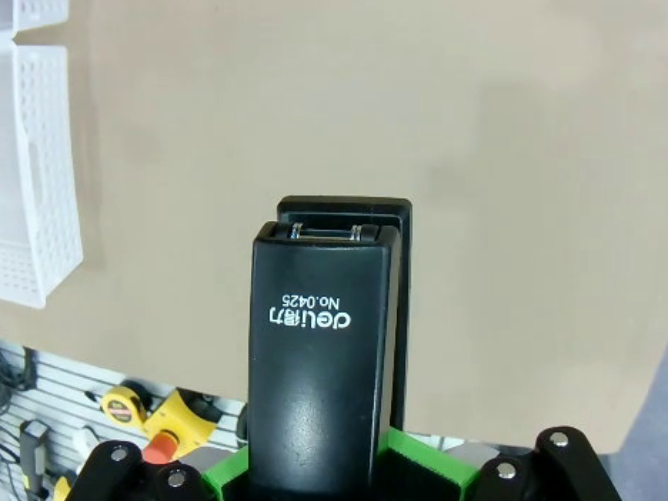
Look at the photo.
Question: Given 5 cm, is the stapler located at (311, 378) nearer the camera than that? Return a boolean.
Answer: False

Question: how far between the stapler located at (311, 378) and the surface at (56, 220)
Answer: Just about 364 mm.

